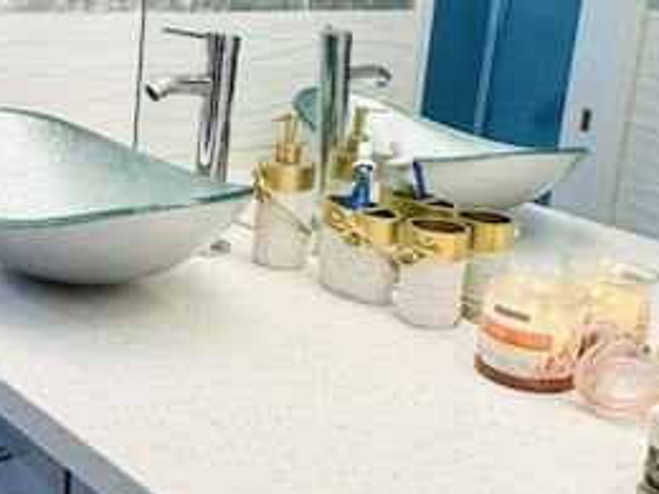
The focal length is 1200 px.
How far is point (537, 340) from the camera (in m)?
1.207
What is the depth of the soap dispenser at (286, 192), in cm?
154.2
